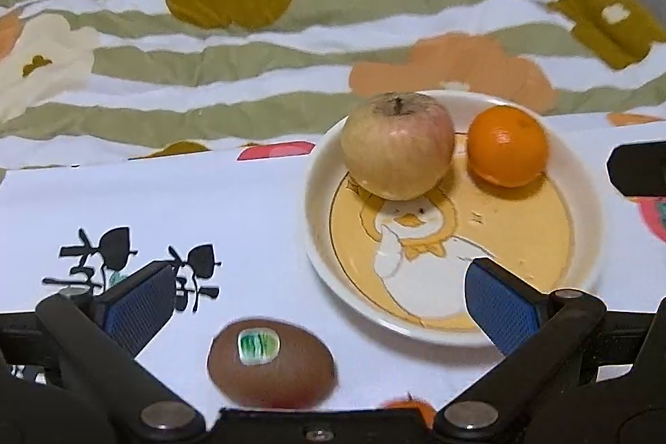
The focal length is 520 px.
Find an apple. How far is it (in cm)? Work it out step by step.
Location: (397, 137)
Edges: (341, 146), (454, 146)
Apparent span = 454 − 341 = 113 px
Real span ≈ 7.0 cm
Distance = focal length × real span / apparent span = 520 × 7.0 / 113 = 32.2 cm
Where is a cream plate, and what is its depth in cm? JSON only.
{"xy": [543, 230], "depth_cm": 31.2}
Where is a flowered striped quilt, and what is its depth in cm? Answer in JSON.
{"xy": [99, 50], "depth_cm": 80.9}
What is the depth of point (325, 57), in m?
0.77
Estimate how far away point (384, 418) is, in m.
0.06
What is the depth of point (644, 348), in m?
0.07
